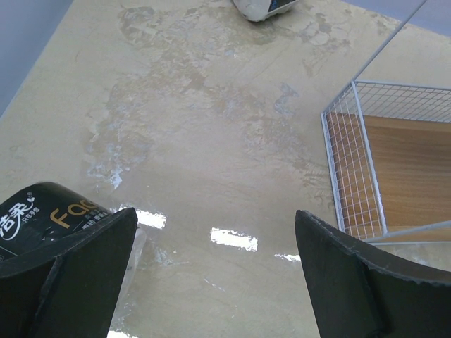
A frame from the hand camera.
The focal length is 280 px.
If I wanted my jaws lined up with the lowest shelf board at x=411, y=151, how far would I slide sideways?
right 28.6 cm
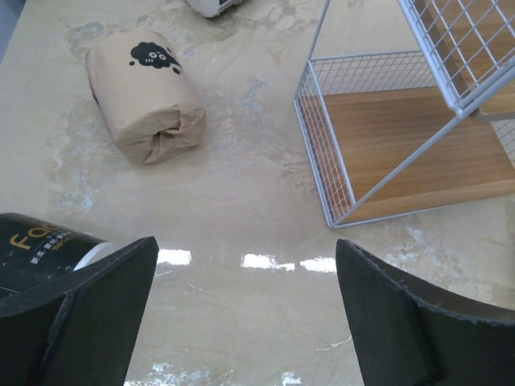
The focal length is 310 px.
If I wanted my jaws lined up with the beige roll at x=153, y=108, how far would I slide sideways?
left 10.1 cm
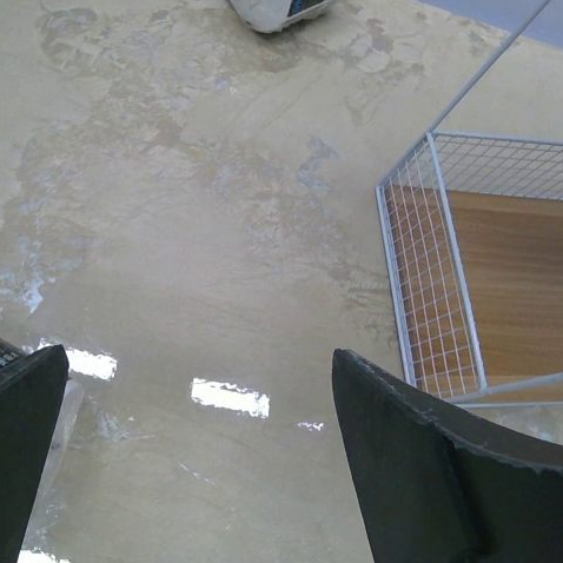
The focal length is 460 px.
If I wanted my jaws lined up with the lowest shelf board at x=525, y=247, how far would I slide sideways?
right 28.5 cm
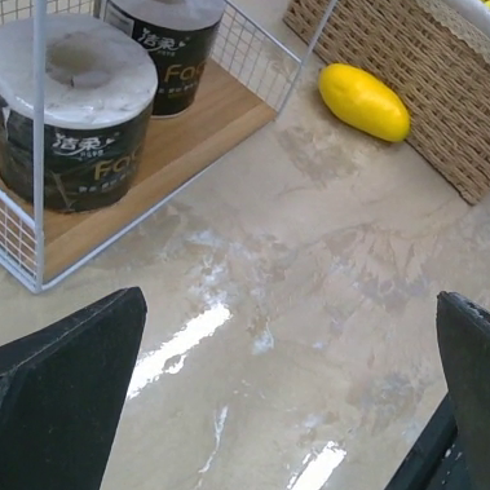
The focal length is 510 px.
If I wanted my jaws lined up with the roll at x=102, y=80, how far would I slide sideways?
left 12.6 cm
